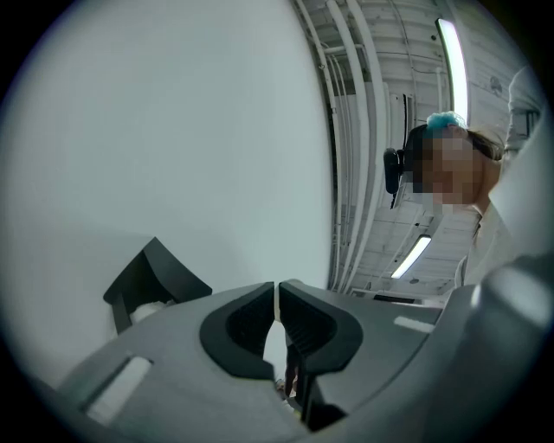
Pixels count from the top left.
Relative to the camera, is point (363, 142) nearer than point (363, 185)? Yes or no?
Yes.
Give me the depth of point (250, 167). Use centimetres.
25.9 cm.
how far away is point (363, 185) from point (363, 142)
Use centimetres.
48.4 cm.
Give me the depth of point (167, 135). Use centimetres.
11.7 cm.
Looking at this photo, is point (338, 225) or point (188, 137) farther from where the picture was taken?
Point (338, 225).
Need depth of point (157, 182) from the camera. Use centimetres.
11.9 cm.
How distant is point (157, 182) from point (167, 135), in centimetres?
6.1 cm.
